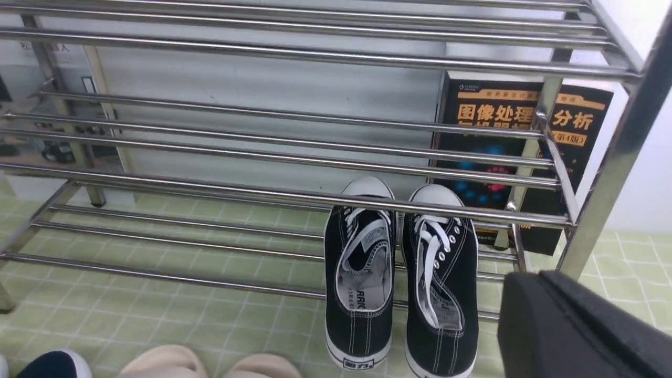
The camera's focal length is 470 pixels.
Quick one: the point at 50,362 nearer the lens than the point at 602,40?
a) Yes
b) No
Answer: b) No
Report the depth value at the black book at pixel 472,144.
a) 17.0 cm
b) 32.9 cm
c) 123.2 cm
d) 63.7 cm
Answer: d) 63.7 cm
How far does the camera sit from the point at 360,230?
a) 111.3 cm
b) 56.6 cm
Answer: b) 56.6 cm
